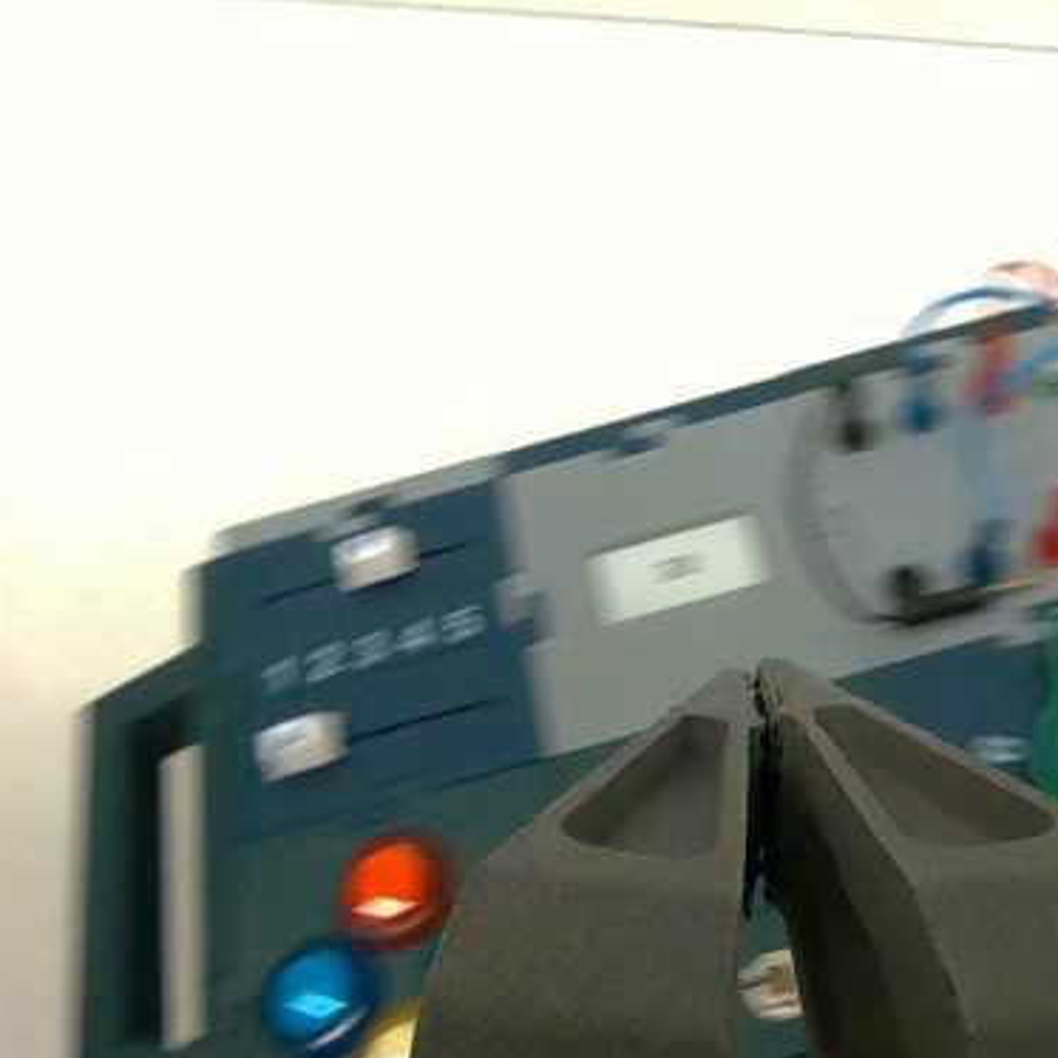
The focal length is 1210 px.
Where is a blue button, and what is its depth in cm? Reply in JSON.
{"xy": [319, 985], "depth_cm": 32.4}
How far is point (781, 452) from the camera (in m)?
0.391
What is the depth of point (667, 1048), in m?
0.069
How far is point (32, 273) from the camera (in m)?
0.617
